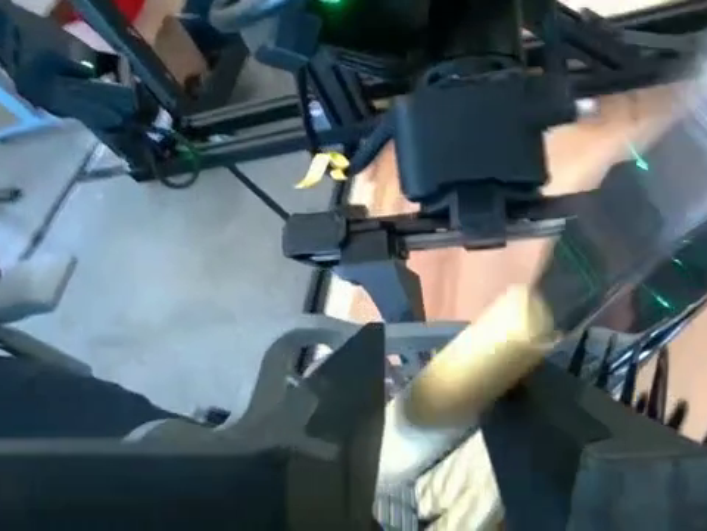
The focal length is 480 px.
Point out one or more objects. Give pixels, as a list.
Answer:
- knife [610, 280]
- caddy [394, 508]

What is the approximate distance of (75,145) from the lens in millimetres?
2401

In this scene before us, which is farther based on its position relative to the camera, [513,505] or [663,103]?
[663,103]

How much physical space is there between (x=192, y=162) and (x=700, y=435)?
1.618ft

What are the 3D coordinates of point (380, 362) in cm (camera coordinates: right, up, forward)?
(0.5, -1.7, 8.5)

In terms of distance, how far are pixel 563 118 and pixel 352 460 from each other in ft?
0.586

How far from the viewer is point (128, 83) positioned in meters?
0.476

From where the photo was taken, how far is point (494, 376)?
78mm

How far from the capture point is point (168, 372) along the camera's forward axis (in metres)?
1.342

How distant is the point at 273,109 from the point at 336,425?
47.8cm

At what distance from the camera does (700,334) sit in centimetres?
23.9

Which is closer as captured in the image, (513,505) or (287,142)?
(513,505)

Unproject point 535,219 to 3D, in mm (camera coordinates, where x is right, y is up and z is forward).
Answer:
(80, 20, 204)

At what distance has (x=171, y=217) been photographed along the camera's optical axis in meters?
1.744

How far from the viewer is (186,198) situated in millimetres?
1778

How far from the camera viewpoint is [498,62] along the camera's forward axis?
8.03 inches

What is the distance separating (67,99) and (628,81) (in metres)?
0.486

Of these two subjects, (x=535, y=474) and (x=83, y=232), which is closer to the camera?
(x=535, y=474)
